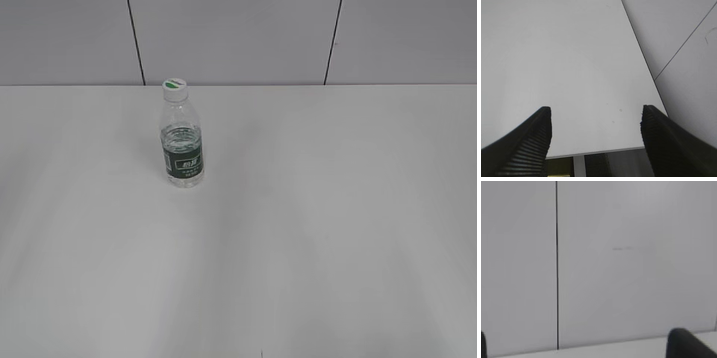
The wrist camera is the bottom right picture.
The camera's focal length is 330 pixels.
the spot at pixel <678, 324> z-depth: 0.813 m
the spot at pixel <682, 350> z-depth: 0.106 m
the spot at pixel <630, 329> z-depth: 0.785 m
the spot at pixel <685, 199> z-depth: 0.673 m
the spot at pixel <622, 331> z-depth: 0.783 m
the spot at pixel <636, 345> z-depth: 0.785 m
